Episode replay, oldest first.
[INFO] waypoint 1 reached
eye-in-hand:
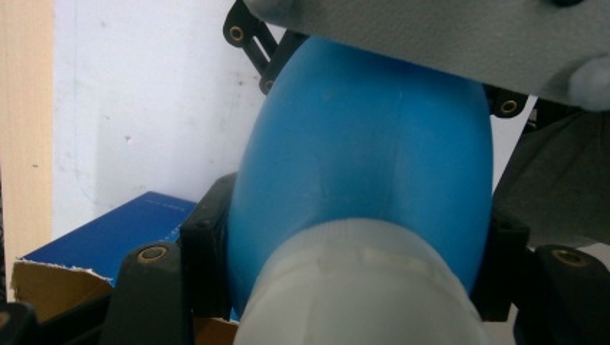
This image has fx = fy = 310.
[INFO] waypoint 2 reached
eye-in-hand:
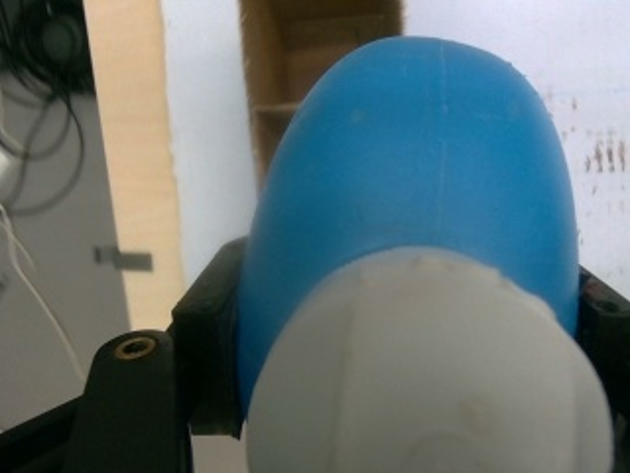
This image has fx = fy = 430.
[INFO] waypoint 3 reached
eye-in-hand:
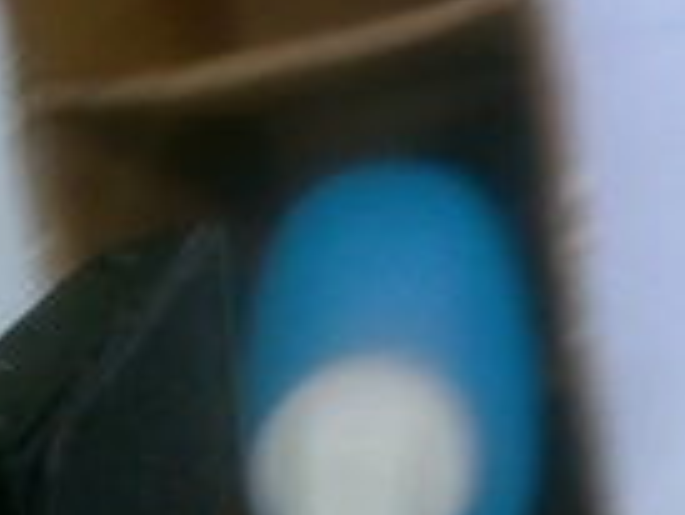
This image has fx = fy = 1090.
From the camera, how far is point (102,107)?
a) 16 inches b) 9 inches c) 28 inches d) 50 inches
b

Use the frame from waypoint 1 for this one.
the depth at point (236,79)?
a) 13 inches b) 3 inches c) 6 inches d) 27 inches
a

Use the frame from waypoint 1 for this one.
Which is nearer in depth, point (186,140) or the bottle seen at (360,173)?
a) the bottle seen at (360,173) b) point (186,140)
a

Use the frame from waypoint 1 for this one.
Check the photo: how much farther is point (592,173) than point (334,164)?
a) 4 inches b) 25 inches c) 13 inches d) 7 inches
c

